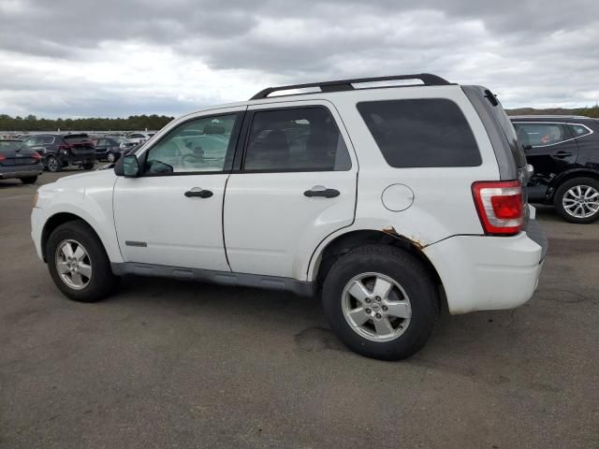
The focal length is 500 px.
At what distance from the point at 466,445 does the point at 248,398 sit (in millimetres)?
1232

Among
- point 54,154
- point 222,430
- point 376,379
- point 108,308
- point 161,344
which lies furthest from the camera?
point 54,154

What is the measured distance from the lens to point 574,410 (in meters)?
2.74

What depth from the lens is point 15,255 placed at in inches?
255

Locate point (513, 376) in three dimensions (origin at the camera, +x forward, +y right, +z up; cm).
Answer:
(314, 135, -96)

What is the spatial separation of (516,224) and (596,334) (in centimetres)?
142

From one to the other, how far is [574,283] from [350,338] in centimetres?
280

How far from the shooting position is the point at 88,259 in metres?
4.51

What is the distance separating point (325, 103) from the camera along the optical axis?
3.50 m

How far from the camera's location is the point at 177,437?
8.48 feet

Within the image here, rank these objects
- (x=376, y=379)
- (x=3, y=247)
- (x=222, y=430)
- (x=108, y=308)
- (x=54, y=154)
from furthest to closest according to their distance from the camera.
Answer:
1. (x=54, y=154)
2. (x=3, y=247)
3. (x=108, y=308)
4. (x=376, y=379)
5. (x=222, y=430)

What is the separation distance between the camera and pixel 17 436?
2.61 meters

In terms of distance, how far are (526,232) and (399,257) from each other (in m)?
0.85

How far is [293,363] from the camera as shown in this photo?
3.37 meters

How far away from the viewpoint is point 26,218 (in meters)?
9.35

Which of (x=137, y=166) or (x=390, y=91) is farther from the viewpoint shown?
(x=137, y=166)

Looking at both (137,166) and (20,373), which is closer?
(20,373)

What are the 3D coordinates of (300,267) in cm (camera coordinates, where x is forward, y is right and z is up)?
(351, 1, -31)

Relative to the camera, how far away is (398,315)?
3.23 m

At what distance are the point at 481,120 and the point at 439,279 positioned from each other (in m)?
1.08

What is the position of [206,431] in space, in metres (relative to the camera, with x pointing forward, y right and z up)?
(2.63, -0.49, -1.10)

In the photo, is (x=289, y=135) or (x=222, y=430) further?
(x=289, y=135)

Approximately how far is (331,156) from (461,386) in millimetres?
1695
